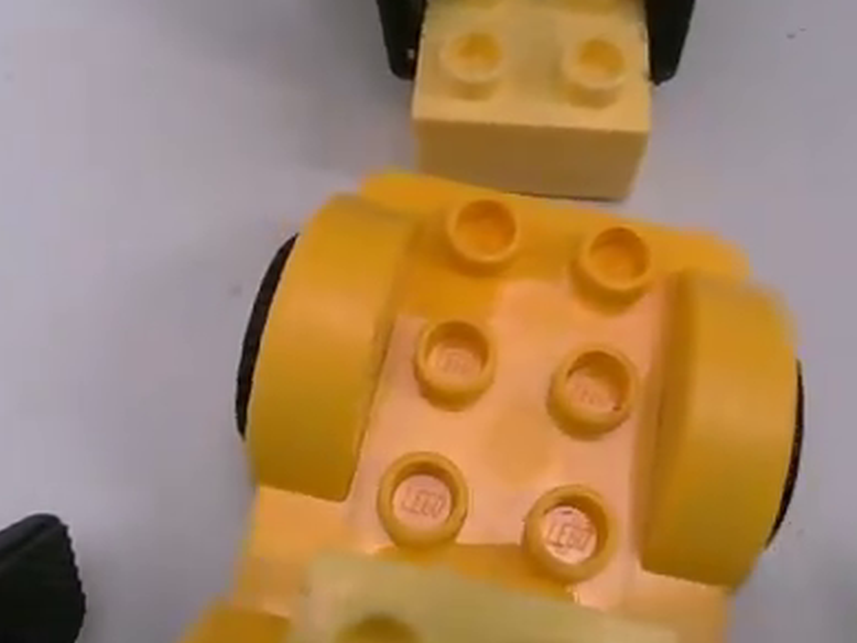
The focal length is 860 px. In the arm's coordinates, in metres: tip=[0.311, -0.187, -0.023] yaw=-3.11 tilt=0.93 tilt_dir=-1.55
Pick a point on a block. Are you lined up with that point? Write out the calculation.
Block: pixel (532, 86)
Spot straight below the gripper: (494, 560)
Offset right in the picture ≈ 0.006 m
Offset up in the picture ≈ 0.059 m
Picture right, in the arm's axes = (cos(yaw), sin(yaw)) = (cos(-3.11), sin(-3.11)) = (-1.000, -0.032)
Picture up, in the arm's axes = (-sin(yaw), cos(yaw)) = (0.032, -1.000)
Move = offset right * picture right + offset up * picture up = 0.006 * (-1.000, -0.032) + 0.059 * (0.032, -1.000) = (-0.004, -0.059) m
New position = tip + move = (0.311, -0.187) + (-0.004, -0.059) = (0.307, -0.246) m
Length of the move = sqrt((-0.004)^2 + (-0.059)^2) = 0.059 m
Lined up (within 0.02 m)? 0.059 >= 0.02, so no
